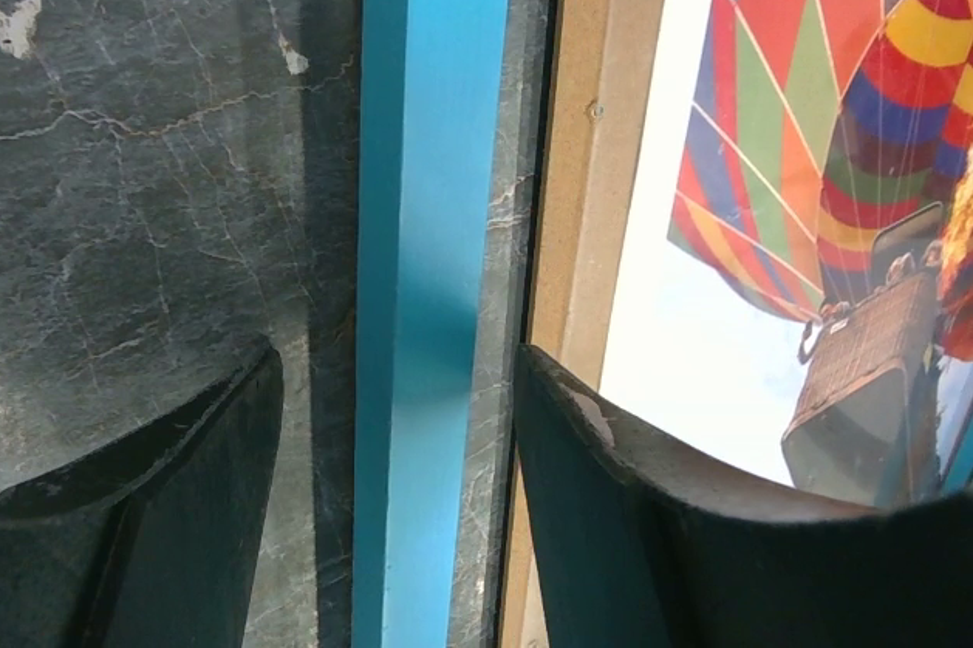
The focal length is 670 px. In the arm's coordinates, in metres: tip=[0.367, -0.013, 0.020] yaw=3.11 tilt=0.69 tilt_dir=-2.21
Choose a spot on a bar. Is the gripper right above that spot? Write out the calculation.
Bar: at (395, 361)
Spot straight below the gripper: (393, 361)
Offset right in the image ≈ -0.003 m
Offset up in the image ≈ 0.004 m
Image right, in the arm's axes = (cos(yaw), sin(yaw)) = (cos(3.11), sin(3.11)) = (-1.000, 0.032)
Image up, in the arm's axes = (-sin(yaw), cos(yaw)) = (-0.032, -1.000)
Move = offset right * image right + offset up * image up = -0.003 * (-1.000, 0.032) + 0.004 * (-0.032, -1.000) = (0.003, -0.004) m
Target = tip + move = (0.367, -0.013) + (0.003, -0.004) = (0.370, -0.017) m
Length of the move = sqrt(0.003^2 + (-0.004)^2) = 0.005 m
Lined up (within 0.02 m)? 0.005 < 0.02, so yes
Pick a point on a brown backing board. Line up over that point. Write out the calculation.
Brown backing board: at (579, 136)
Spot straight below the gripper: (393, 361)
Offset right in the image ≈ 0.056 m
Offset up in the image ≈ 0.045 m
Image right, in the arm's axes = (cos(yaw), sin(yaw)) = (cos(3.11), sin(3.11)) = (-1.000, 0.032)
Image up, in the arm's axes = (-sin(yaw), cos(yaw)) = (-0.032, -1.000)
Move = offset right * image right + offset up * image up = 0.056 * (-1.000, 0.032) + 0.045 * (-0.032, -1.000) = (-0.057, -0.043) m
Target = tip + move = (0.367, -0.013) + (-0.057, -0.043) = (0.310, -0.056) m
Length of the move = sqrt((-0.057)^2 + (-0.043)^2) = 0.071 m
Lined up to begin with (within 0.02 m)? 0.071 >= 0.02, so no
